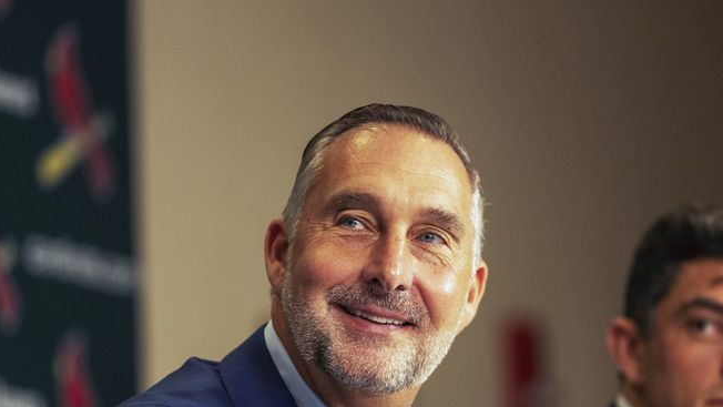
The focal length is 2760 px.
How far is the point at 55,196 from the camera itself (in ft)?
31.8

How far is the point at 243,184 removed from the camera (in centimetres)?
1125

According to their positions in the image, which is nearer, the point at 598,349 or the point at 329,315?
the point at 329,315

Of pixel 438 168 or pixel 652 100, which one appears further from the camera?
pixel 652 100

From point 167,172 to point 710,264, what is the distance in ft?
13.5

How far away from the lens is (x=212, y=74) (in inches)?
435

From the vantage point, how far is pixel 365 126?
508 cm

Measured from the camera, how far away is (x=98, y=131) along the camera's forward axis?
32.8ft

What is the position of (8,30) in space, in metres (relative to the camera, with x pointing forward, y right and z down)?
(9.53, -1.22, -0.60)

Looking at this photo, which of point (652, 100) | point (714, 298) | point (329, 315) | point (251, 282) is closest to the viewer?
point (329, 315)

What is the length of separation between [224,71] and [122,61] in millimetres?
942

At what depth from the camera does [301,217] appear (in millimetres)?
5043

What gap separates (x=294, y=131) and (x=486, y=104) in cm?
227

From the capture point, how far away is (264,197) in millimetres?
11419

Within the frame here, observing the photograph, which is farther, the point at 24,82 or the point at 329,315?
the point at 24,82

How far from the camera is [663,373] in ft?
22.2

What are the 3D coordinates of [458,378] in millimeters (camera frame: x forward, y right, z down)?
(13276, 467, 843)

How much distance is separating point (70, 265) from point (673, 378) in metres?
3.46

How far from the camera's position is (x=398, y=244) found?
4794 millimetres

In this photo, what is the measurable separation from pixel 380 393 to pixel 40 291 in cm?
485

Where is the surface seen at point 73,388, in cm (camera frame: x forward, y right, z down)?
(961, -100, 64)

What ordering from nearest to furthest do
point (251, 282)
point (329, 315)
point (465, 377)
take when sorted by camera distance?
point (329, 315) → point (251, 282) → point (465, 377)

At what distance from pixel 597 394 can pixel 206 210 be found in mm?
4427
